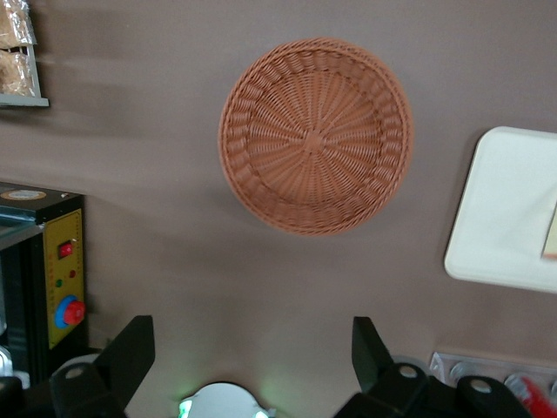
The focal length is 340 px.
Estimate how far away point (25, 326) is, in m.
0.539
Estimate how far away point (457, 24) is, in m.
0.506
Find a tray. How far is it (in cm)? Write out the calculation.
Location: (500, 208)
Edges: (499, 285), (520, 129)
Size in pixels = √((520 - 499)² + (285 - 129)²) = 157 px
Physical size ≈ 27.4 cm
Depth = focal length · physical size / size in pixels = 340 · 27.4 / 157 = 59.3 cm
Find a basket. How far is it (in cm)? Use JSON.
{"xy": [316, 136], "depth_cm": 55.1}
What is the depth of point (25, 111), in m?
0.578
